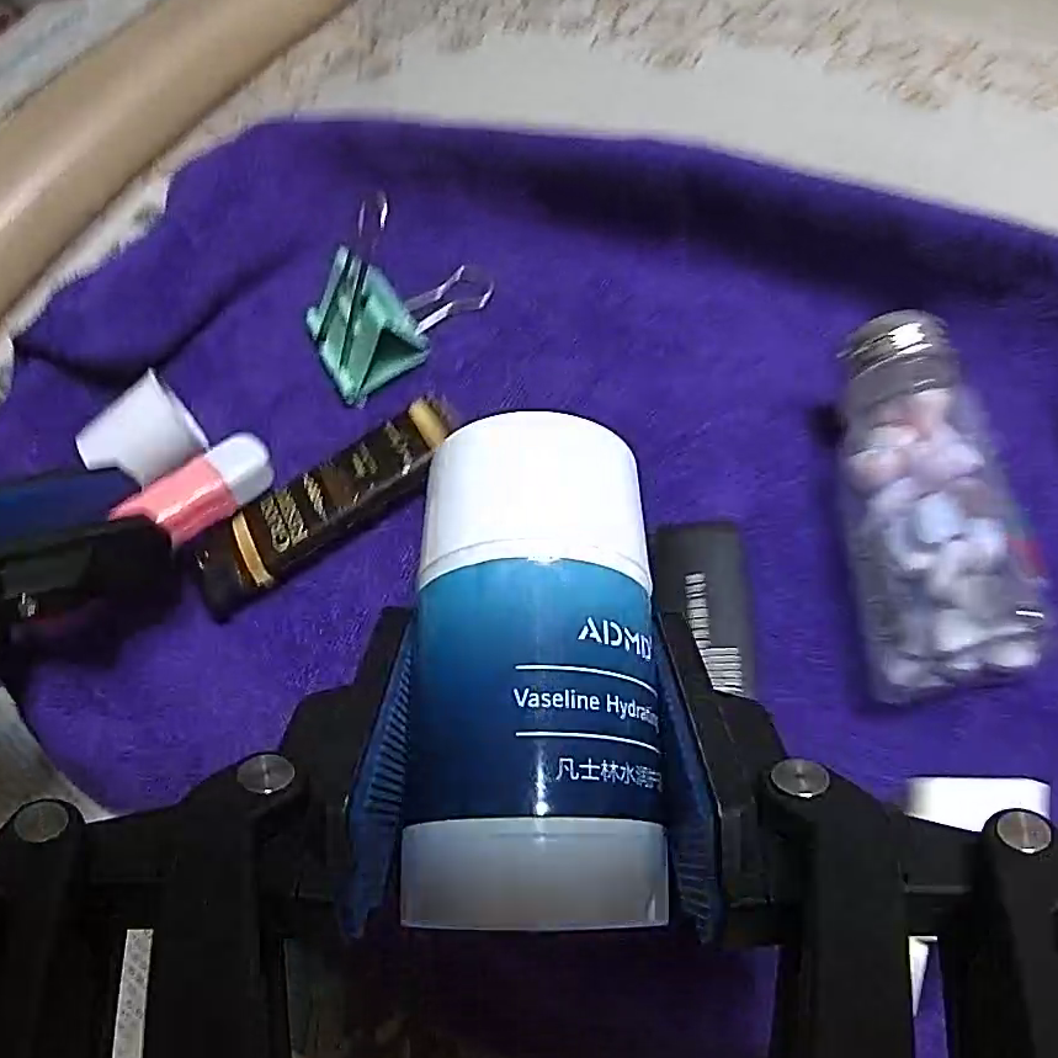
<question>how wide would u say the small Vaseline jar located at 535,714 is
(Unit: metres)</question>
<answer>~0.032 m.</answer>
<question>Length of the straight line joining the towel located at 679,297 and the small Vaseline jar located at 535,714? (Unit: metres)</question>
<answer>~0.152 m.</answer>
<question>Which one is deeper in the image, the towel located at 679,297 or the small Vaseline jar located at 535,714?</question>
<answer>The towel.</answer>
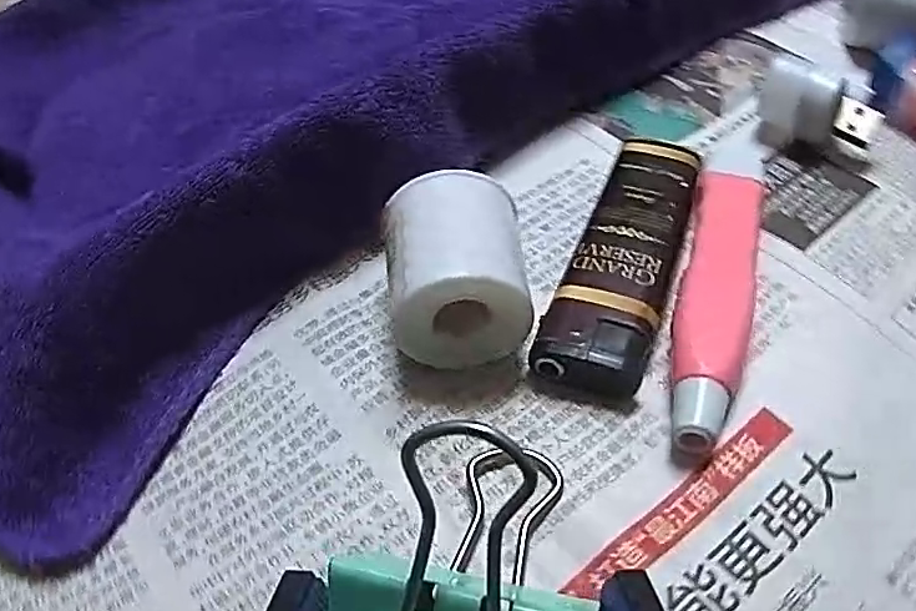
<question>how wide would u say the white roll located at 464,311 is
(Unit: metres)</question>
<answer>~0.025 m.</answer>
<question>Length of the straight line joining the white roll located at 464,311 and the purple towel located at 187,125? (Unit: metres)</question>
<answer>~0.145 m.</answer>
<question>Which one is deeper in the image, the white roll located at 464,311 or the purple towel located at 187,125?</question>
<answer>The purple towel.</answer>
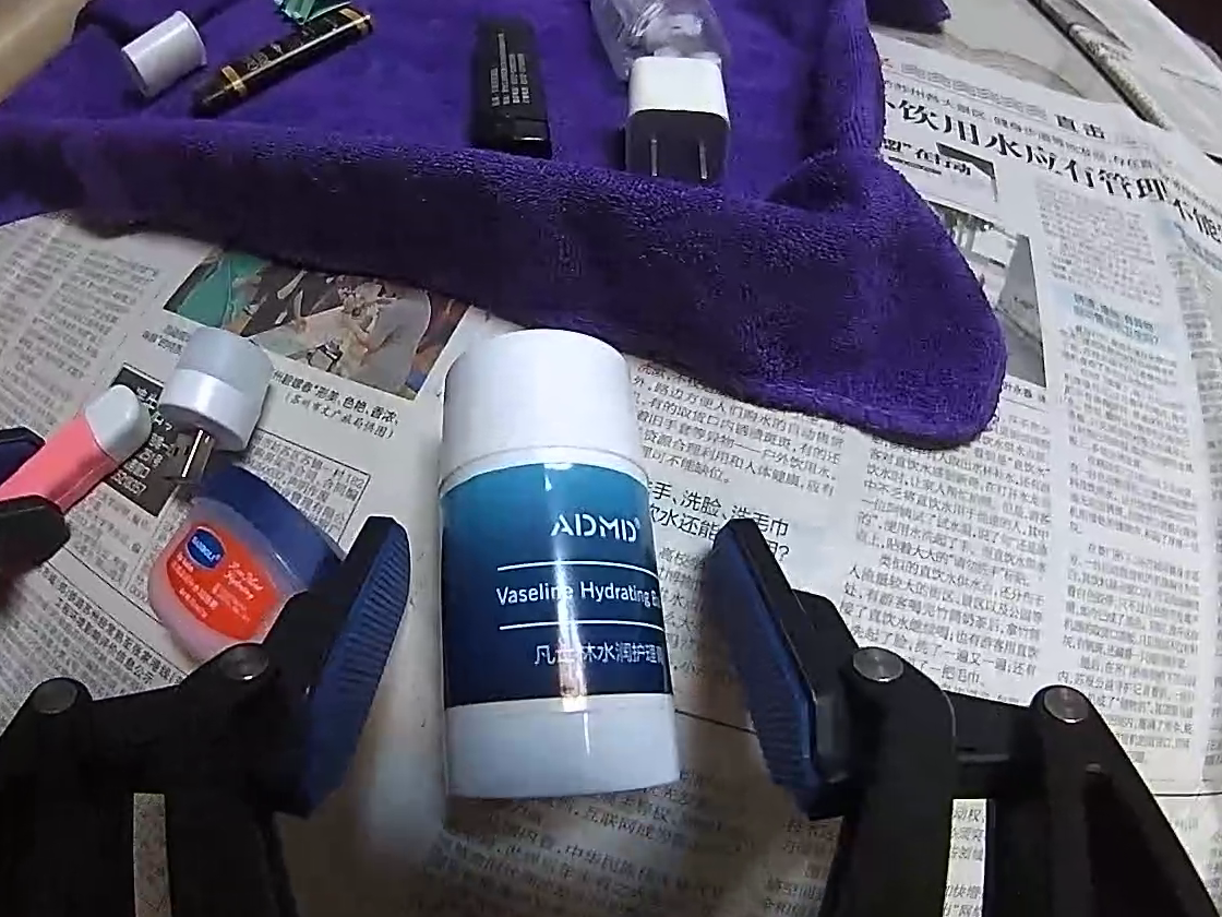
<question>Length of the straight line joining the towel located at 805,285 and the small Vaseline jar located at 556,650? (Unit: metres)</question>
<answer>~0.085 m.</answer>
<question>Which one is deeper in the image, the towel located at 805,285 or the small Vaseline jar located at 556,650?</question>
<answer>The towel.</answer>
